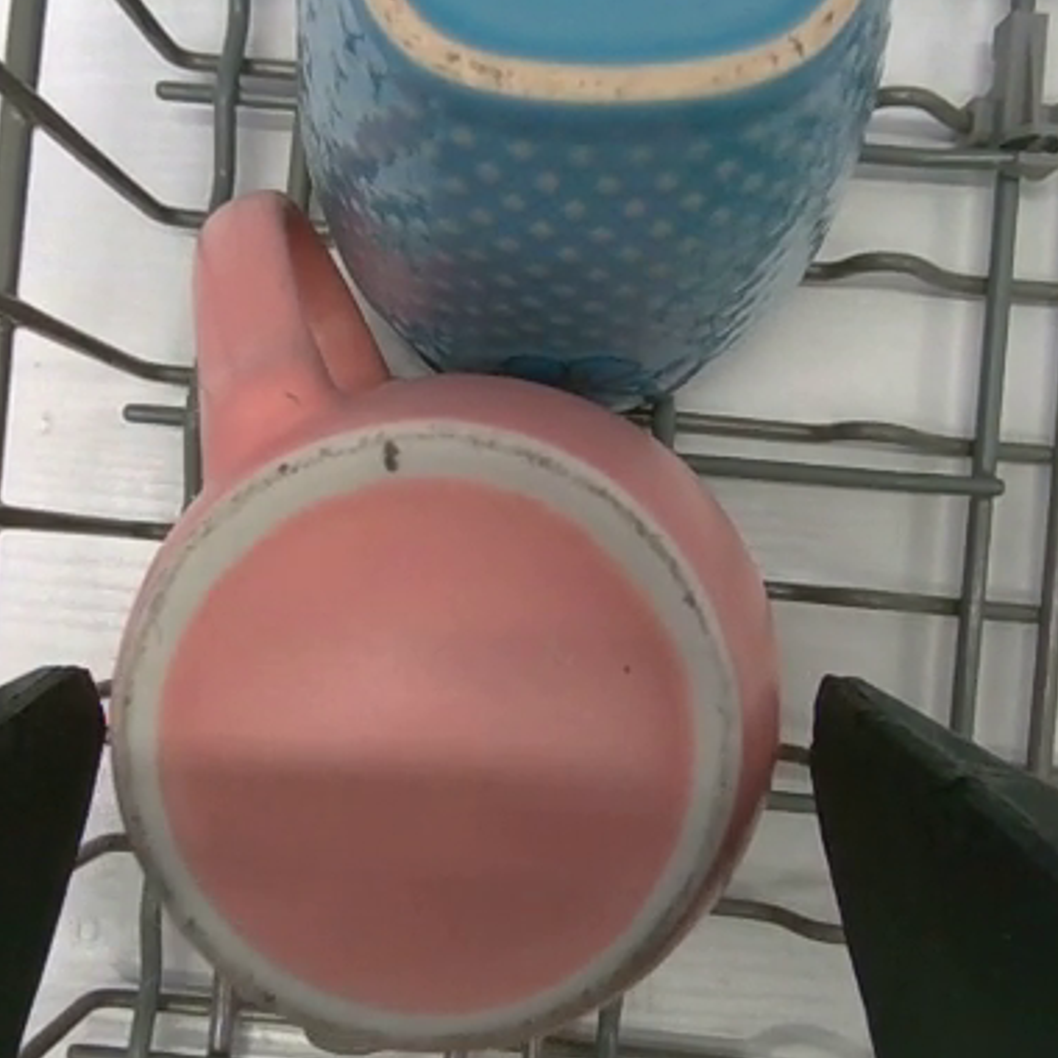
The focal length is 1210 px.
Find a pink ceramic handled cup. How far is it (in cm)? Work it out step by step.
Position in the image: (444, 672)
Endpoints: (173, 535), (720, 890)
Span in the image = √((720 − 173)² + (890 − 535)²) = 652 px
Actual span ≈ 6.0 cm
Distance from the camera = focal length × actual span / span in the image = 1210 × 6.0 / 652 = 11.1 cm
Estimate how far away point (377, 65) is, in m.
0.112
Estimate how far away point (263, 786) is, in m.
0.107
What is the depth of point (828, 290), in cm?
21.9
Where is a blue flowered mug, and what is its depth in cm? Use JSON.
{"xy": [591, 43], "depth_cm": 10.6}
